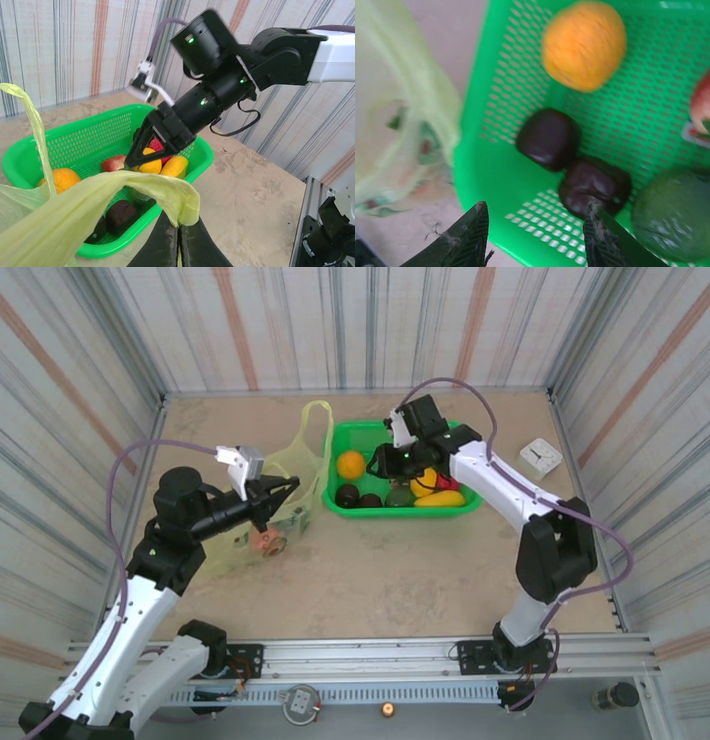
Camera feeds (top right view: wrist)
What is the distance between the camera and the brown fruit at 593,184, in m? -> approx. 0.186 m
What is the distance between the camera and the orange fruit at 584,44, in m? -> approx. 0.179 m
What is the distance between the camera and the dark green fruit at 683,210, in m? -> approx. 0.148 m
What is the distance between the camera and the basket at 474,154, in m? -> approx. 0.209 m
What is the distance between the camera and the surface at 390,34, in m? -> approx. 0.119 m
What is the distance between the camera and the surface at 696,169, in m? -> approx. 0.161 m
